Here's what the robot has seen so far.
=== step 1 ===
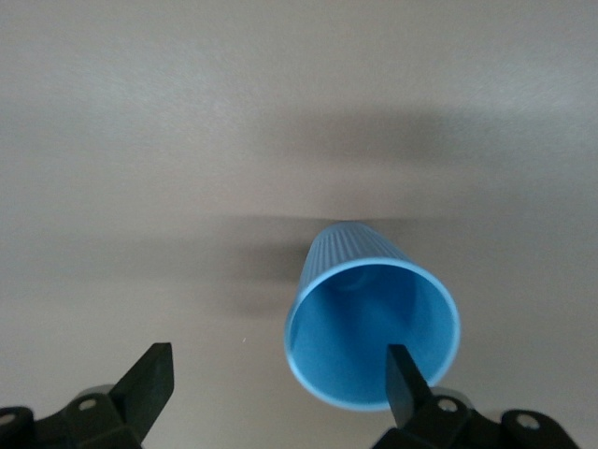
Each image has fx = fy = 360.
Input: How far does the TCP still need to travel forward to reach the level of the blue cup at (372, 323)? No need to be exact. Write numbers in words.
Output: Eight centimetres
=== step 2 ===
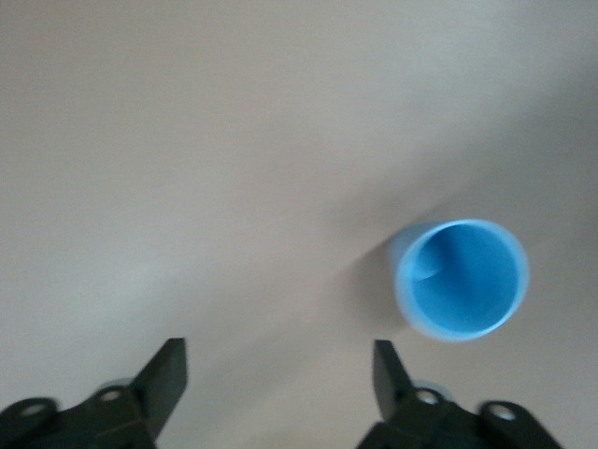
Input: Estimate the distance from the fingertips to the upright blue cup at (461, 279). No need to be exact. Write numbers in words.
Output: Twenty-two centimetres
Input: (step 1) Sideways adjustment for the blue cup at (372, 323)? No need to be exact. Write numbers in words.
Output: Six centimetres to the right
